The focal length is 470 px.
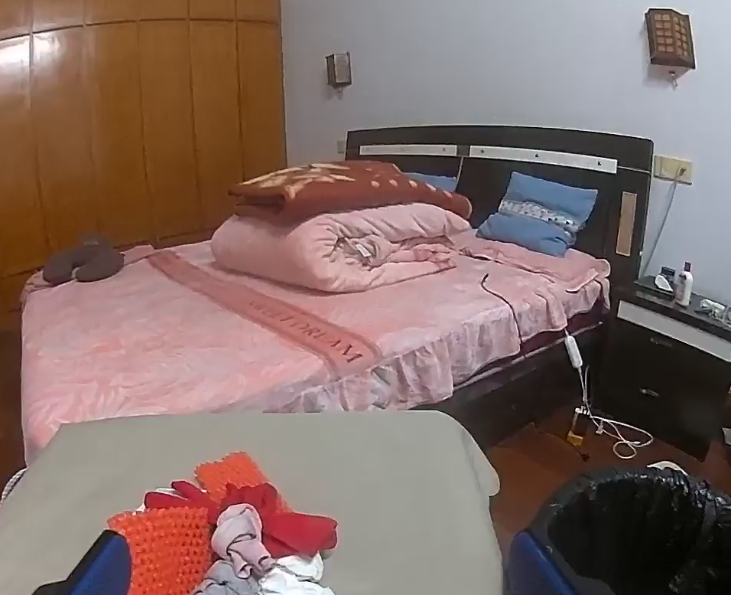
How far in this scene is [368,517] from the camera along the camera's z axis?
0.427 metres

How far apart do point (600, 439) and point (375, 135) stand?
2.118 m

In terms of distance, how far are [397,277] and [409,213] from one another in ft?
0.687

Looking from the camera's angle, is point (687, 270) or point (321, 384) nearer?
point (321, 384)

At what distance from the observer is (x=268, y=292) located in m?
1.350

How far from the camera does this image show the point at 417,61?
95.65 inches

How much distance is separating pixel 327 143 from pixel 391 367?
2.524 m

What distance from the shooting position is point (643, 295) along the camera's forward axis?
1.413 m

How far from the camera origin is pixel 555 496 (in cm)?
41.6

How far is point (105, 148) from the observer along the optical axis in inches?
108.31

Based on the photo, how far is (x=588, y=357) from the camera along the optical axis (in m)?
1.552

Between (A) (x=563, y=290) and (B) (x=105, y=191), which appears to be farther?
(B) (x=105, y=191)

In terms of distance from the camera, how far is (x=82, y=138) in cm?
263.0

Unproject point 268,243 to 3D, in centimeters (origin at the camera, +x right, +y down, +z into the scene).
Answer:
(-28.3, -16.3, 136.2)

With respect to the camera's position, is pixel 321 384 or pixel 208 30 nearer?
pixel 321 384

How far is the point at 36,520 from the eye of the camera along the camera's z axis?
0.379 metres

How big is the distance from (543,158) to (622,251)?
540 mm

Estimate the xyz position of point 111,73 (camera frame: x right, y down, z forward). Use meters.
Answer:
(-1.651, -1.649, 2.629)

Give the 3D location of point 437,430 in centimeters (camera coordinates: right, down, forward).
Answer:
(9.4, 16.7, 57.8)

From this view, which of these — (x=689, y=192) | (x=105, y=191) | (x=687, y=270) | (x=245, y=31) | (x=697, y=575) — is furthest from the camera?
(x=245, y=31)

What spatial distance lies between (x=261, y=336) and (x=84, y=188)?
250.7 cm

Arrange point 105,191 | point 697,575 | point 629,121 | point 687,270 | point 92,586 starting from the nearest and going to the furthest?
point 92,586, point 697,575, point 687,270, point 629,121, point 105,191

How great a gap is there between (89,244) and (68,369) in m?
1.148
